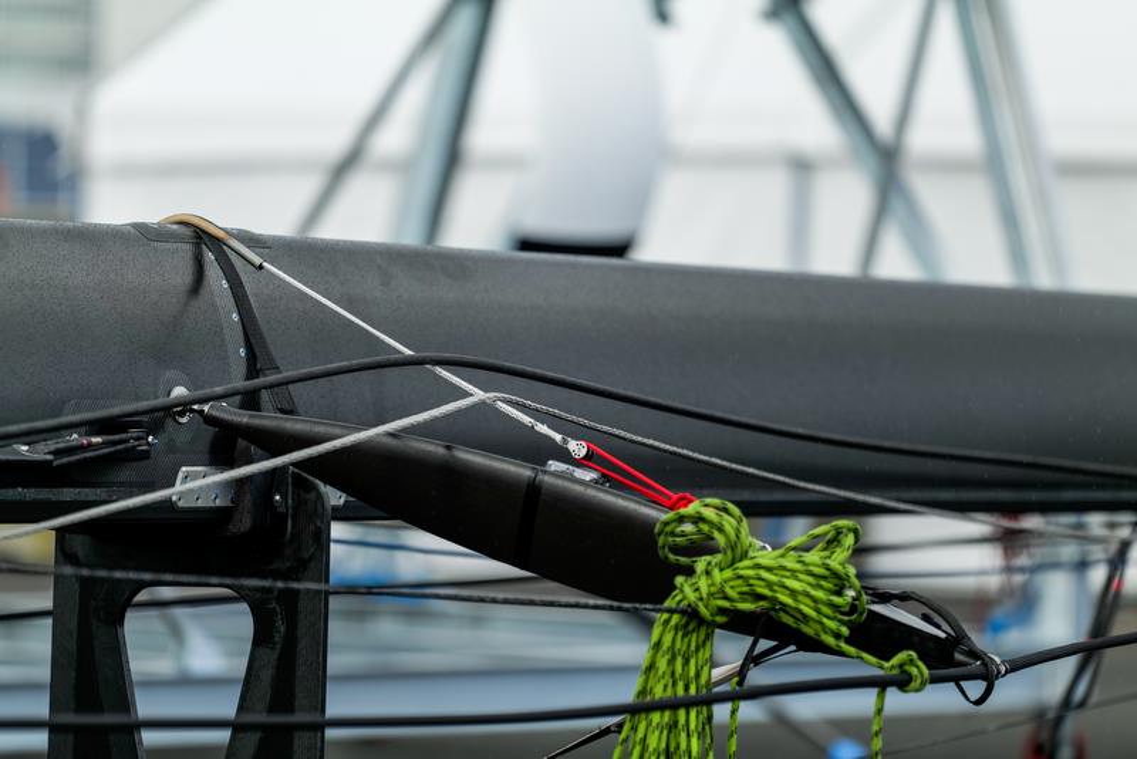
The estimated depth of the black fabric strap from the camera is 1.72 m.
